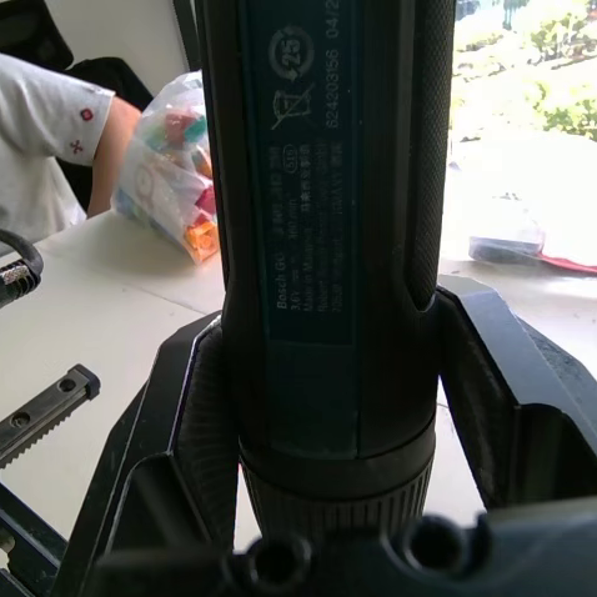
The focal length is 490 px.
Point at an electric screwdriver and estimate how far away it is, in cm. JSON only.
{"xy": [327, 93], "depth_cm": 6.0}
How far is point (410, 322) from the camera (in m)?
0.073
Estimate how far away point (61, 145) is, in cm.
77.6
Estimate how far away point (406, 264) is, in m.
0.069
